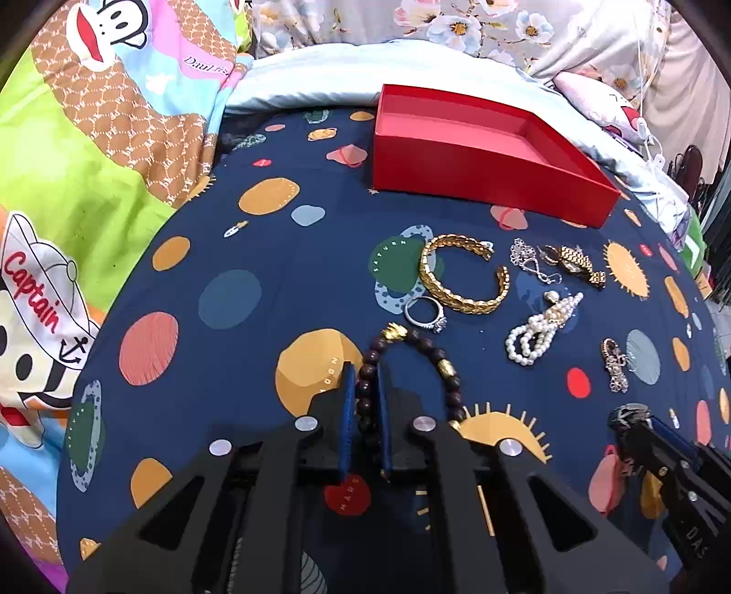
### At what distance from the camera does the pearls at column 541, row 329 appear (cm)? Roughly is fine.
14cm.

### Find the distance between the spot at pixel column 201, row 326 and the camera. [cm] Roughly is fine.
14cm.

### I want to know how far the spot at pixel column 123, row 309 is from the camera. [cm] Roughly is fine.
14cm.

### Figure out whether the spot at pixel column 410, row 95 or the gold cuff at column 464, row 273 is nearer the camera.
The gold cuff at column 464, row 273.

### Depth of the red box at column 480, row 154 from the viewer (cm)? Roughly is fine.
18cm.

